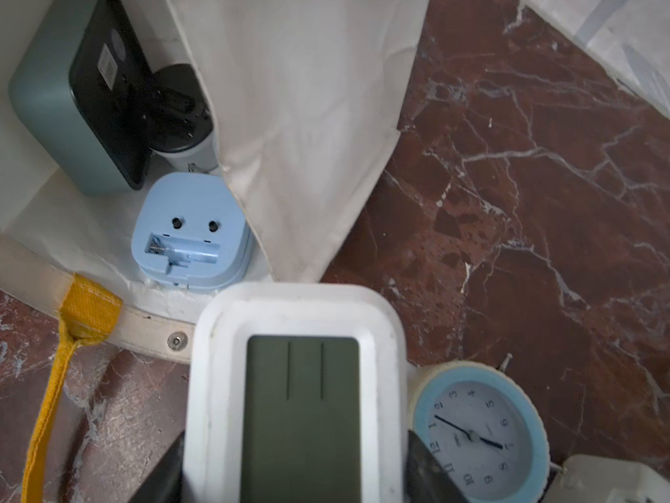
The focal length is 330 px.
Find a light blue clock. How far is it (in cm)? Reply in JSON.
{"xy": [190, 235], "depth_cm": 26.5}
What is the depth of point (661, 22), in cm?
34.5
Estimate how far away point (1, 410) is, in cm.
25.9
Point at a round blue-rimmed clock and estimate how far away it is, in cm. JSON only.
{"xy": [480, 433], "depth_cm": 20.4}
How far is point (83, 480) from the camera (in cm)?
24.0
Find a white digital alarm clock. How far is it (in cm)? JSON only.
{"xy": [299, 417], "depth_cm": 7.7}
